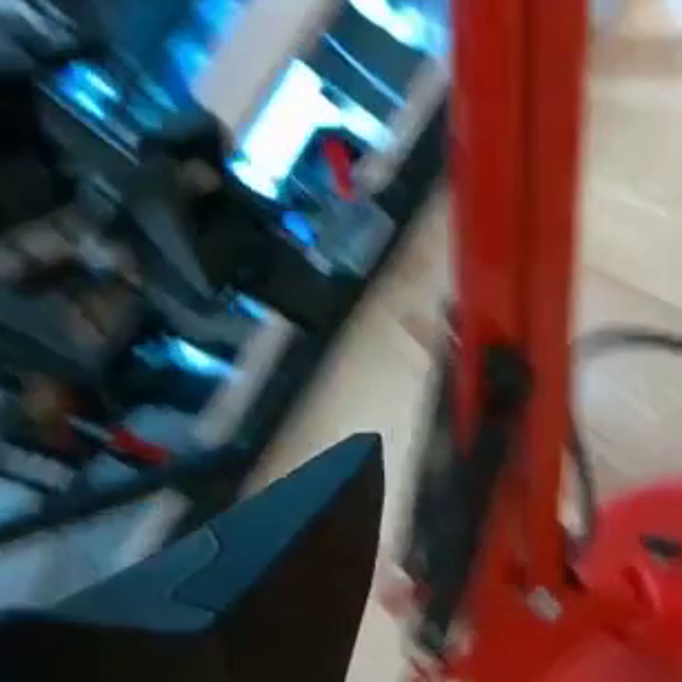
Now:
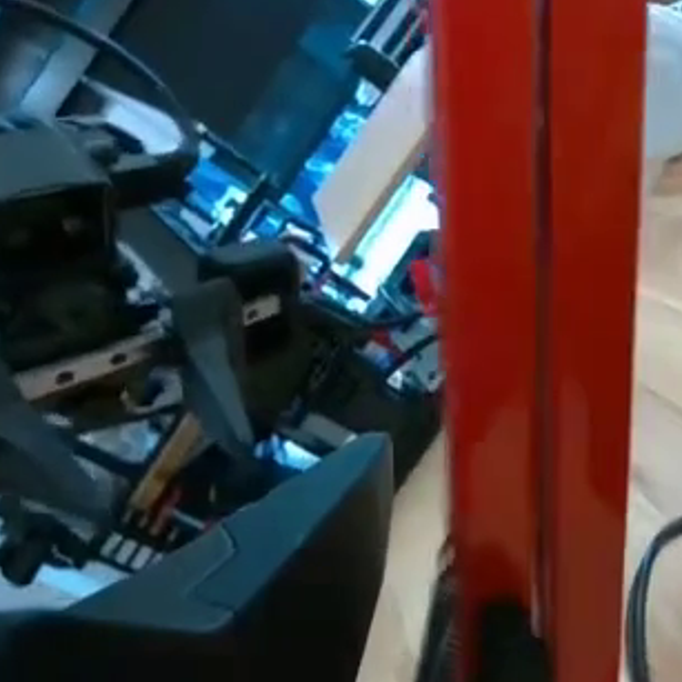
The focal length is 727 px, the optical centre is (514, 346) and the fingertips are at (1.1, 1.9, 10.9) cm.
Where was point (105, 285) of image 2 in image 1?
[44, 164]
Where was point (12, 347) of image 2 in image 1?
out of view
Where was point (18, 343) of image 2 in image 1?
out of view
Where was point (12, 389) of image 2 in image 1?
out of view
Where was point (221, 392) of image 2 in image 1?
[178, 259]
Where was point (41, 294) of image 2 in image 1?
out of view
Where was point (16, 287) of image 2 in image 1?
out of view
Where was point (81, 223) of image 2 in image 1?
[9, 104]
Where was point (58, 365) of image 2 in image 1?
[4, 240]
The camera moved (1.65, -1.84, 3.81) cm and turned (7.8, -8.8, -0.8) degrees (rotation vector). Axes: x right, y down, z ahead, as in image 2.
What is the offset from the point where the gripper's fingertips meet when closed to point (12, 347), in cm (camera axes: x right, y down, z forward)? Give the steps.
Match in image 1: out of view, so can't triangulate
Depth ≈ 26.4 cm
Right of the camera ≈ -18.5 cm
Down from the camera ≈ 0.0 cm
From the fingertips = (right, down, depth) − fingertips = (-18.5, 0.0, 26.4) − (1.1, 1.9, 10.9) = (-19.6, -1.9, 15.5) cm
Between the fingers? no
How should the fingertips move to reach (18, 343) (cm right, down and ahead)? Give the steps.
Match in image 1: out of view, so can't triangulate
Depth ≈ 26.6 cm
Right of the camera ≈ -18.3 cm
Down from the camera ≈ -0.1 cm
From the fingertips = (right, down, depth) − fingertips = (-18.3, -0.1, 26.6) − (1.1, 1.9, 10.9) = (-19.4, -2.0, 15.7) cm
Between the fingers? no
